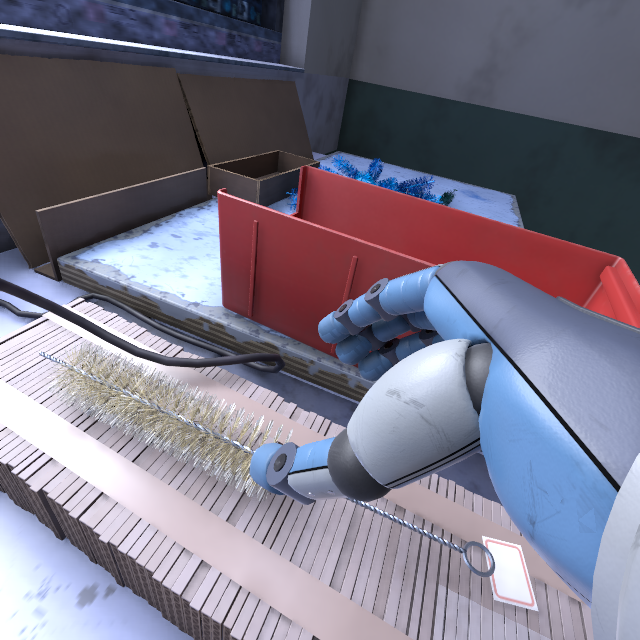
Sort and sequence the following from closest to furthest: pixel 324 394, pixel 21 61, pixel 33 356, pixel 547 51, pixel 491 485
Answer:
pixel 33 356 → pixel 491 485 → pixel 324 394 → pixel 21 61 → pixel 547 51

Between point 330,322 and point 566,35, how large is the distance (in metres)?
1.36

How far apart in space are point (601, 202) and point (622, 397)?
1.48 metres

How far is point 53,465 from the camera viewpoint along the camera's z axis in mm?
184

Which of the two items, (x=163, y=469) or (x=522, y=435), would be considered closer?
(x=522, y=435)

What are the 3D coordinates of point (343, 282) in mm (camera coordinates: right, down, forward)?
(17, -28, 270)

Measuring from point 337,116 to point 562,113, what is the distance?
27.86 inches

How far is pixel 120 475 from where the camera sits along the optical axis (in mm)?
183

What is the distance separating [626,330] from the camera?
0.218ft

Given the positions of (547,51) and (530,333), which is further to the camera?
(547,51)

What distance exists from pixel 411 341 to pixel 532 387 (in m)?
0.11

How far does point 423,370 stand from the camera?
0.260 feet

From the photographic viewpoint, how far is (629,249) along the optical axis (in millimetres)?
1222

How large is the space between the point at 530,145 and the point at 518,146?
3.4 centimetres

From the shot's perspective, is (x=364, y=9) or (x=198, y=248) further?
(x=364, y=9)

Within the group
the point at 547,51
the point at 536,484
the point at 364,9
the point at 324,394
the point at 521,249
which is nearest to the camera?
the point at 536,484

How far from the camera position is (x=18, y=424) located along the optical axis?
197 mm

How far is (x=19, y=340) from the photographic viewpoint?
24.7 cm

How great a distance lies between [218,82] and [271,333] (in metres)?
0.57

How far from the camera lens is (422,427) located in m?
0.08

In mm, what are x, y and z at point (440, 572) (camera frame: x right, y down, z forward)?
(56, 118, 171)

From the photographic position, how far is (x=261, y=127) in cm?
77.7

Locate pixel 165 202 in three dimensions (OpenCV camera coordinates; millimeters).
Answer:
(-210, -159, 496)
